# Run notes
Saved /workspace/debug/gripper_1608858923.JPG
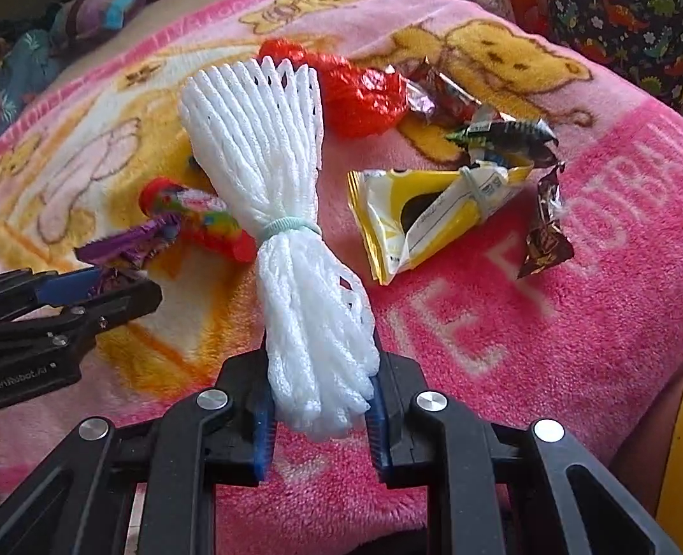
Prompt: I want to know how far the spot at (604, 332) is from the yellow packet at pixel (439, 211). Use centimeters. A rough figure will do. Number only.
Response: 11

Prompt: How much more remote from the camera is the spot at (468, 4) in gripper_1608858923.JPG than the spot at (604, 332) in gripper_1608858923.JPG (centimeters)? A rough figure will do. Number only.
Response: 20

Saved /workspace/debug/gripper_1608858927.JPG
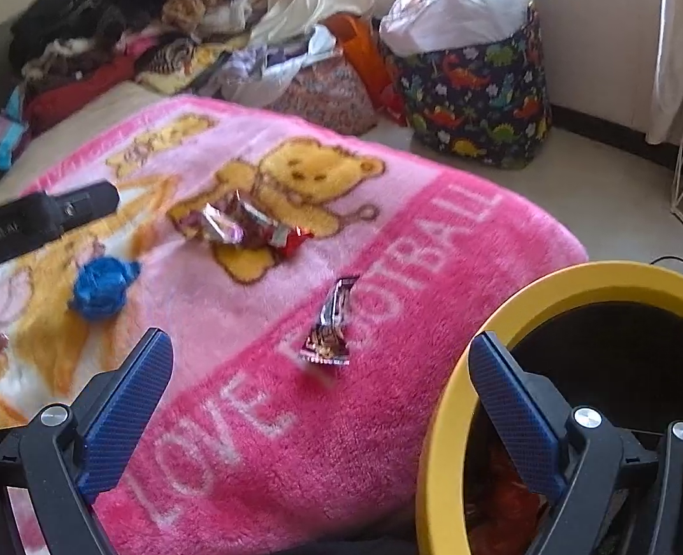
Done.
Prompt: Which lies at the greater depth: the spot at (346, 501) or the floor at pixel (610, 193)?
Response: floor at pixel (610, 193)

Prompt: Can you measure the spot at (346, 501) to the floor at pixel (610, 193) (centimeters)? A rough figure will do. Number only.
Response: 121

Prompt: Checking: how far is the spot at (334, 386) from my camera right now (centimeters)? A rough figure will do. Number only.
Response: 25

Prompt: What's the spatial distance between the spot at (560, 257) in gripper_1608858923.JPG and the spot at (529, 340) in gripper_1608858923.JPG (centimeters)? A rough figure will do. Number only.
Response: 4

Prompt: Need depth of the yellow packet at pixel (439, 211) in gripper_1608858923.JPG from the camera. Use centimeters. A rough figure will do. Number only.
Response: 20

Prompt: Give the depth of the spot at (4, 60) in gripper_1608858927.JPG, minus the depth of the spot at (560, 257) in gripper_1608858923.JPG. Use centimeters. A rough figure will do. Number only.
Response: 96

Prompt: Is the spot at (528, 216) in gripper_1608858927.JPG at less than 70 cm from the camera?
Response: yes

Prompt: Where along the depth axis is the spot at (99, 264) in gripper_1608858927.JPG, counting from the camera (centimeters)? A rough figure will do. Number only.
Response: 32

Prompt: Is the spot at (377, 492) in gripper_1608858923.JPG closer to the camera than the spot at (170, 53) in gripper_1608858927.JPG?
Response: yes

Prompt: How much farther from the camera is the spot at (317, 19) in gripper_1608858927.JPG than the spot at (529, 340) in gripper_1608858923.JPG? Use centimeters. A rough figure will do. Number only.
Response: 120

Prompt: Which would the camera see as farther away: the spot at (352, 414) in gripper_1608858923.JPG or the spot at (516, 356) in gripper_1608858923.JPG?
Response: spot at (516, 356) in gripper_1608858923.JPG

